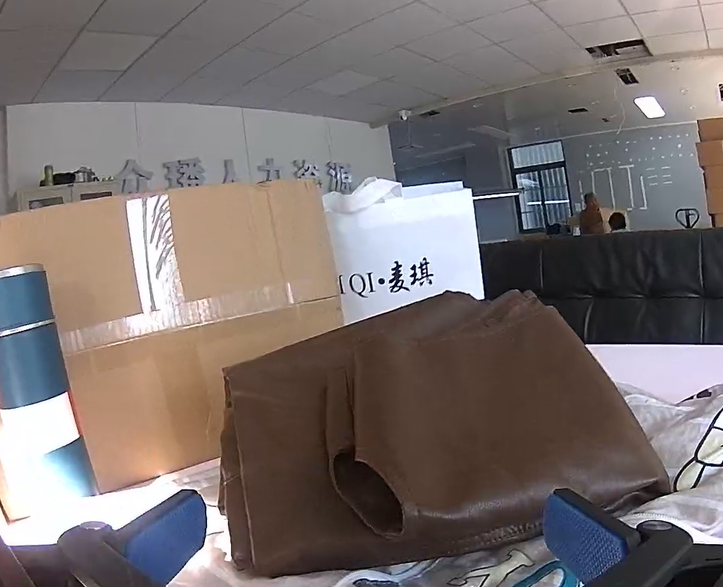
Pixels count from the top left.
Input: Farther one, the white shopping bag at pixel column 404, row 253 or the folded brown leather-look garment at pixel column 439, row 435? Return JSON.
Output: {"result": "white shopping bag"}
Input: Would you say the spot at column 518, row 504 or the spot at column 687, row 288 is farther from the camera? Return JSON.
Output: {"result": "spot at column 687, row 288"}
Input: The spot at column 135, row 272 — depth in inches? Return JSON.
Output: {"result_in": 17.7}
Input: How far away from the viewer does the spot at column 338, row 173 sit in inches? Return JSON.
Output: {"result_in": 218.5}
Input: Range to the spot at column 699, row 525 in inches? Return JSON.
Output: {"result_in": 7.7}
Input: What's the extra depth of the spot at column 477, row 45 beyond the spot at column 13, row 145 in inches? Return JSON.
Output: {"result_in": 30.8}
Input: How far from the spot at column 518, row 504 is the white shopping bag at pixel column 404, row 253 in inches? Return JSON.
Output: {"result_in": 19.2}
